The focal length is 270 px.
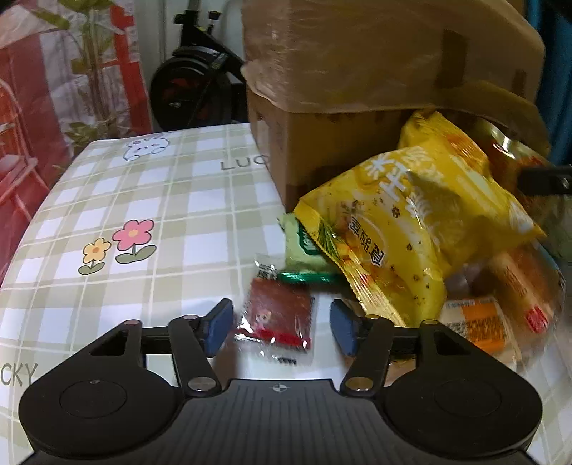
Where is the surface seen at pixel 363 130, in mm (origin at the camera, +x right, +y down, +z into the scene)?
(57, -78, 169)

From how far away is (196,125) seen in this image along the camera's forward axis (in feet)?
3.86

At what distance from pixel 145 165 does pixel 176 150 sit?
48mm

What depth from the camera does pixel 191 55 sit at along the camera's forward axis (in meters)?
0.90

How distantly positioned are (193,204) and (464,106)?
0.856 feet

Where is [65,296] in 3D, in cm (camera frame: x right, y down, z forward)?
(-19.2, 4.9, 17.5)

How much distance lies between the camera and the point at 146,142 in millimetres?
354

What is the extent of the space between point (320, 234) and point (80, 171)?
1.228 feet

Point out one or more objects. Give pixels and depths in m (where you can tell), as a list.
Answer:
- big yellow snack bag (404, 229)
- exercise bike (193, 82): 0.994 m
- small dark red snack packet (277, 315): 0.159 m
- taped cardboard box (358, 72): 0.137 m
- green packet (304, 250)
- tablecloth (143, 200): 0.256 m

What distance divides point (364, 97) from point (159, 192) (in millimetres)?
224

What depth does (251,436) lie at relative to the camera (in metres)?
0.04

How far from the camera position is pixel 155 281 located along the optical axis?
0.19m

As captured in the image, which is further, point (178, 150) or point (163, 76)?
point (163, 76)

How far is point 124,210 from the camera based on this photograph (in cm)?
24.6

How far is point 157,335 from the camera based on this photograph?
8.6 centimetres

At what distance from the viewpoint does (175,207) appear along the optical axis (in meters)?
0.25

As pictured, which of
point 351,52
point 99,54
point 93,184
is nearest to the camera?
point 351,52

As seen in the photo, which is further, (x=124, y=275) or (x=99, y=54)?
(x=99, y=54)
